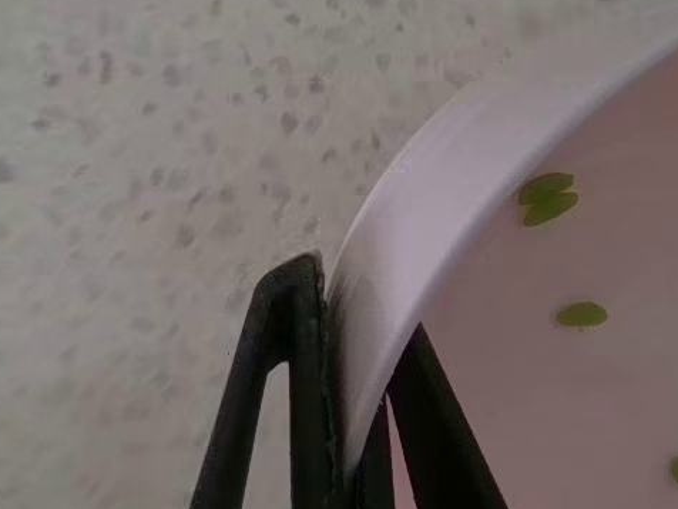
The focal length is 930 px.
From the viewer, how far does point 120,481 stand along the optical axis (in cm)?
17.6

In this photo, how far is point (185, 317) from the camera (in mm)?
165

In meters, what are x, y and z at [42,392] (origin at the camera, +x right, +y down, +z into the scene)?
(-0.056, 0.026, 0.168)

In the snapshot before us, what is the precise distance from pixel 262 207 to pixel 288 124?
0.015 m

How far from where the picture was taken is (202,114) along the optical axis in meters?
0.153

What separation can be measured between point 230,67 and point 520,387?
79 mm

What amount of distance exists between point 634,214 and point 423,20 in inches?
2.02

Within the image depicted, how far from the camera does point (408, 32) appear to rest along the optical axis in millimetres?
152

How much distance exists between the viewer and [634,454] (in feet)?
0.606

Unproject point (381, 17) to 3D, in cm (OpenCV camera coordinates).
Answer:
(0.6, -3.7, 15.1)

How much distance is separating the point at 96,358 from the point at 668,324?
0.107 meters

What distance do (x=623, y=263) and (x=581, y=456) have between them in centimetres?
3.9

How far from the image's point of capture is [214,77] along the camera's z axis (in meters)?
0.151

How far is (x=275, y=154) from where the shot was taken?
15.6 cm

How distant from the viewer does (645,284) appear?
17.7cm

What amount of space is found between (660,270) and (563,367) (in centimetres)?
2.4

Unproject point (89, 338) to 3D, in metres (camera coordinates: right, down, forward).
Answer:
(-0.046, 0.015, 0.165)

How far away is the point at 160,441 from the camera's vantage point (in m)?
0.173
